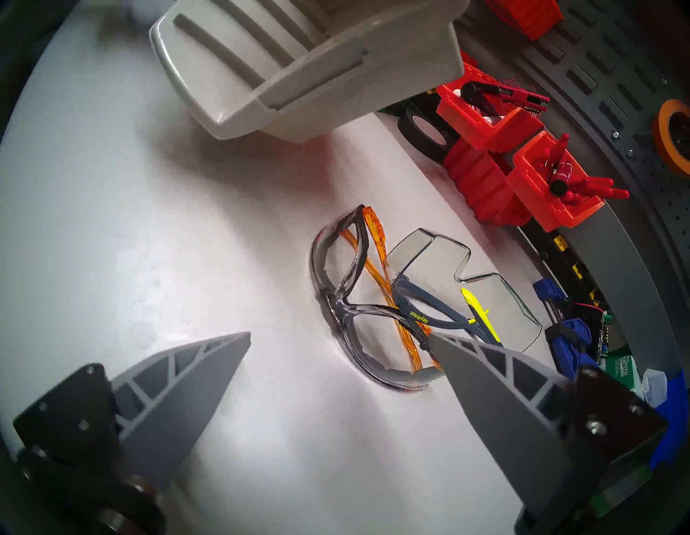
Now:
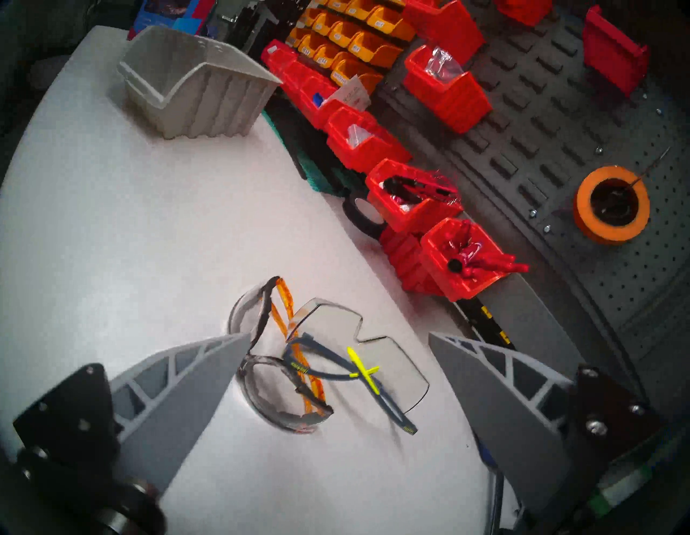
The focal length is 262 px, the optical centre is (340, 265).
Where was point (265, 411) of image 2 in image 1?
[370, 368]
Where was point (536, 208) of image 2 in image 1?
[618, 130]
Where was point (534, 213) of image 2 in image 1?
[617, 134]
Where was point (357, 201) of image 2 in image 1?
[415, 119]
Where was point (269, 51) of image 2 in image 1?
out of view
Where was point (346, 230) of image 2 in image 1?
[408, 153]
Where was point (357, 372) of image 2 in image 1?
[474, 317]
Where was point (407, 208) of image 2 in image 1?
[490, 120]
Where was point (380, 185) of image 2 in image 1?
[455, 92]
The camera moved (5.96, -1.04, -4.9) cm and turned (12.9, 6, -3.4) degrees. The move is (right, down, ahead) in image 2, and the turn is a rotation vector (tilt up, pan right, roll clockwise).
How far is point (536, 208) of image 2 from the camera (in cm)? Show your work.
In image 1: (618, 130)
Lens distortion: too large to triangulate
Estimated depth ≈ 41.0 cm
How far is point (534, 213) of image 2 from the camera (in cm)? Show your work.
In image 1: (617, 134)
Lens distortion: too large to triangulate
Estimated depth ≈ 40.9 cm
